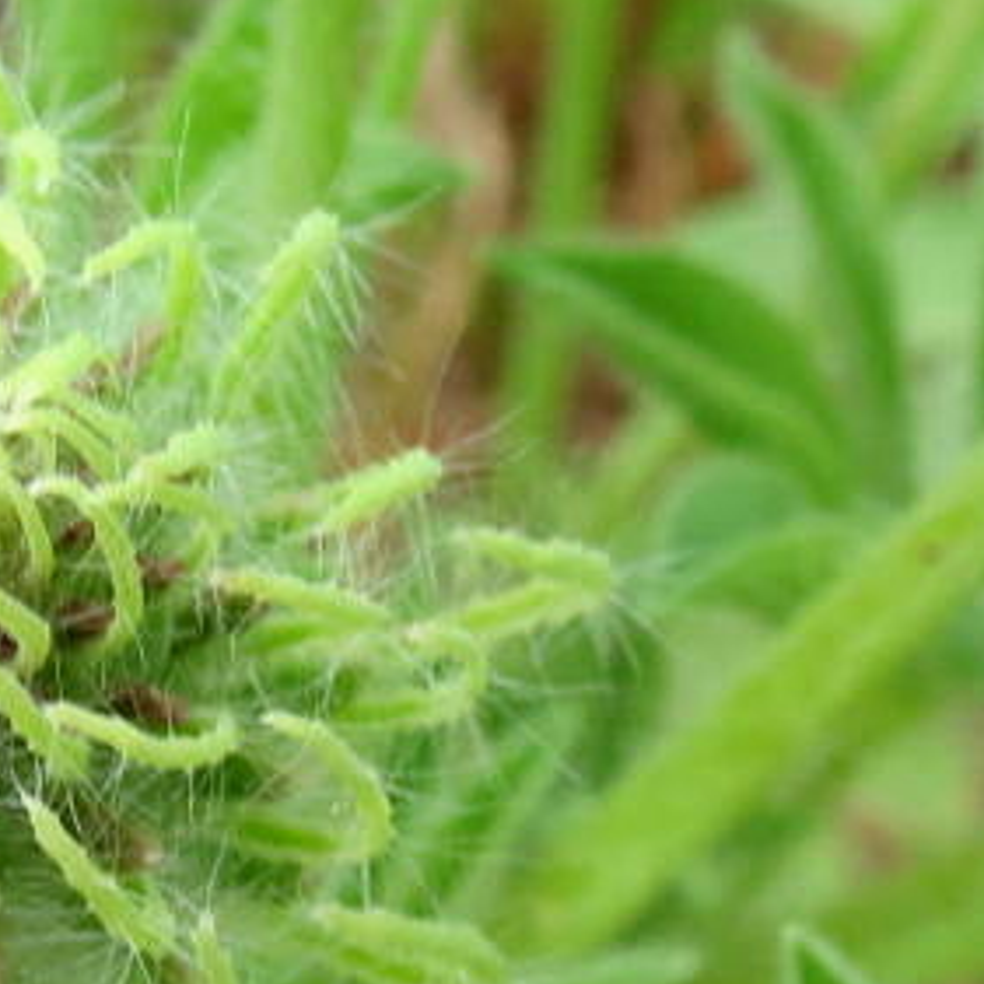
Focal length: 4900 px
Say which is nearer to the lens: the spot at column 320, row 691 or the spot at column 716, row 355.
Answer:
spot at column 320, row 691
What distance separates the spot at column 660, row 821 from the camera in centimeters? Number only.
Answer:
19
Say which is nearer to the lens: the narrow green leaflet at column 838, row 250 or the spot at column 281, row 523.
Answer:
spot at column 281, row 523
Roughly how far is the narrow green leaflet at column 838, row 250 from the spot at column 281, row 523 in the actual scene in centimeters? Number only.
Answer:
5
